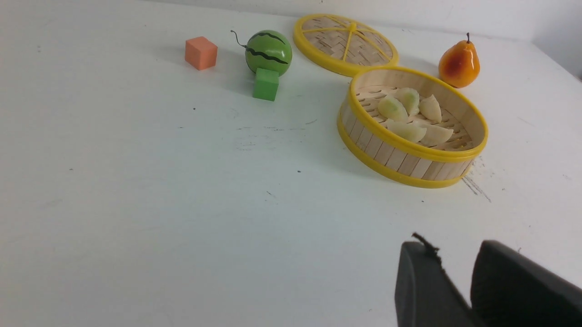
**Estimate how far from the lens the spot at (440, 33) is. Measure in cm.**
Approximately 106.2 cm

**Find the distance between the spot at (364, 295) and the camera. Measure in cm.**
Approximately 43.8 cm

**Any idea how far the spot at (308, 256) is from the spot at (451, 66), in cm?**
Approximately 56.0 cm

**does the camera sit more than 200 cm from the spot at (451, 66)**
No

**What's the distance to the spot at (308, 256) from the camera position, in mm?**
Approximately 457 mm

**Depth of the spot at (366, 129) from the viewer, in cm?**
Approximately 57.7 cm

